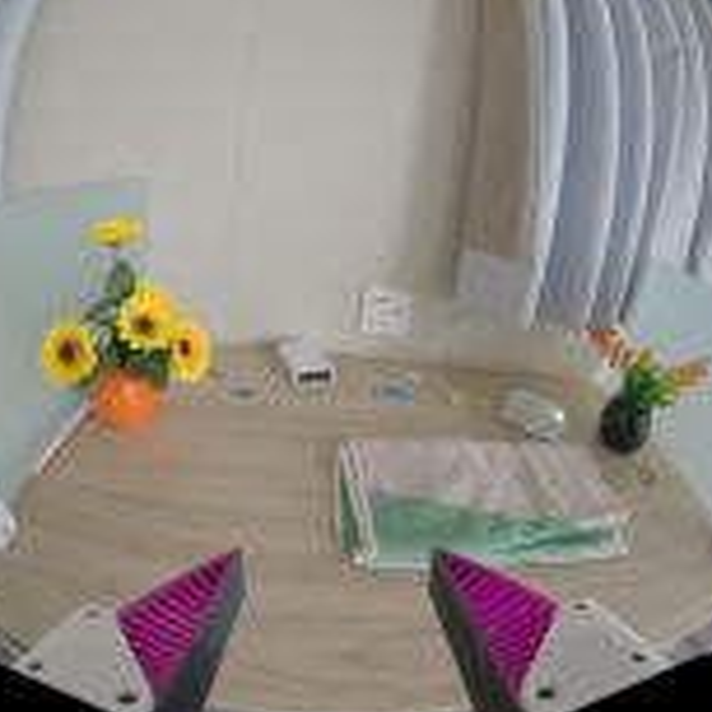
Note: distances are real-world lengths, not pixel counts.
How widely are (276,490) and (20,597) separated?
31.2 centimetres

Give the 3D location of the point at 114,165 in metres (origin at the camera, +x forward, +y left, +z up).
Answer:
(0.573, 0.423, 0.358)

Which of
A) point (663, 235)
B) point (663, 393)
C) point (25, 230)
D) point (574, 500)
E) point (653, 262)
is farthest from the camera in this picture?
point (663, 235)

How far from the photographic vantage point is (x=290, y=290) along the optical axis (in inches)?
28.24

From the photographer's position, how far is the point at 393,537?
362 mm

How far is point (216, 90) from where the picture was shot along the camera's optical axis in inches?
21.41

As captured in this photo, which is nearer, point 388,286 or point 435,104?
point 435,104

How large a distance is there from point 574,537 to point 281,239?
24.65 inches

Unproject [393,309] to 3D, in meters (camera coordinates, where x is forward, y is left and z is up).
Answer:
(0.741, -0.068, 0.086)

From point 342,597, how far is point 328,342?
511 mm

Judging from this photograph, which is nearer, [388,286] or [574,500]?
[574,500]

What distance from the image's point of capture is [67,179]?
22.22 inches

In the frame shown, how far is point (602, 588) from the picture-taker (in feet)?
1.10

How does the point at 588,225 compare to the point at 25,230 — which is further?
the point at 588,225

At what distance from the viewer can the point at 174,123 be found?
0.56m

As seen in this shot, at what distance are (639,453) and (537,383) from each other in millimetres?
264

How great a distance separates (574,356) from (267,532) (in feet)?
2.45

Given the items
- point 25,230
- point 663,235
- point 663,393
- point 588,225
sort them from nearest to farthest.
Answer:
1. point 25,230
2. point 663,393
3. point 588,225
4. point 663,235

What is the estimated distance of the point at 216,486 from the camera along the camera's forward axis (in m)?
0.42

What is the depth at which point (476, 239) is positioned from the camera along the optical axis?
0.61 m

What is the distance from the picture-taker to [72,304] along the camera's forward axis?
44.4cm

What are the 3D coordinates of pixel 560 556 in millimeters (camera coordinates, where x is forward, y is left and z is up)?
(368, -230, -213)

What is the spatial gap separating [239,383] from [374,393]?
21.7cm
